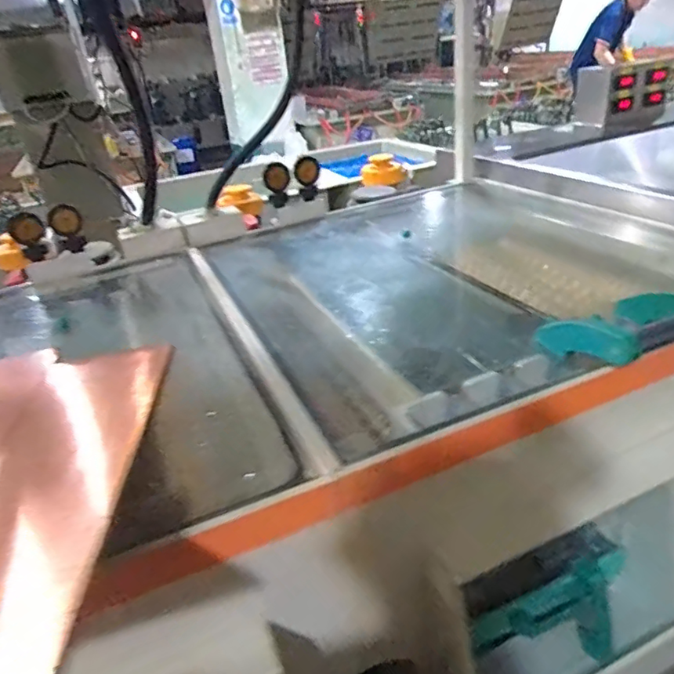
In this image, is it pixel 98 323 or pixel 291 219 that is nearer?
pixel 98 323

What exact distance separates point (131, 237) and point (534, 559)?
1126mm

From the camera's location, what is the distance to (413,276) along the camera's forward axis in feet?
3.491

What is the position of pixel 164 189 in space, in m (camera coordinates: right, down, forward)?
(-0.874, -0.748, 2.688)

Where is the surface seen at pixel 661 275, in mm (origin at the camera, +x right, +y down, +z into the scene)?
(688, -131, 1128)

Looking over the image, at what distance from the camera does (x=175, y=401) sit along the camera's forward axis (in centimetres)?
72.0

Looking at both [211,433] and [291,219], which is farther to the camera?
[291,219]

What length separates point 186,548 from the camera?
0.527 meters

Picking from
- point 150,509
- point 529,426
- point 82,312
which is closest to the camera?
point 150,509

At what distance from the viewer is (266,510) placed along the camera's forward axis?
0.545 meters

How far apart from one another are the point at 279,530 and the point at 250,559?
42 mm

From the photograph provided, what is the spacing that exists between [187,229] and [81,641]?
3.353 feet

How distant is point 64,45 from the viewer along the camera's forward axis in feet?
7.584

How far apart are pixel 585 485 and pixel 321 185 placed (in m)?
2.274

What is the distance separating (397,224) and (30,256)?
0.921 meters

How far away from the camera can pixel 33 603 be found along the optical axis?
62.8 centimetres

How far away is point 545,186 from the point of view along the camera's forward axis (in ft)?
5.131

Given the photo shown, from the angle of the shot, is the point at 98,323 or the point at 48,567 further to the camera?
the point at 98,323

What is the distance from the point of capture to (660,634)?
31.23 inches

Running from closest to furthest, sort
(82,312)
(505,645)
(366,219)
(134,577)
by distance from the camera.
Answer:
(134,577), (505,645), (82,312), (366,219)

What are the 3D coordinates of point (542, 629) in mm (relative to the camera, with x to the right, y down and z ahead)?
(321, 457, 830)

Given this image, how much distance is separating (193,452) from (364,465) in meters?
0.216

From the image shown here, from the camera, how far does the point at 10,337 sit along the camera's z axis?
1033mm
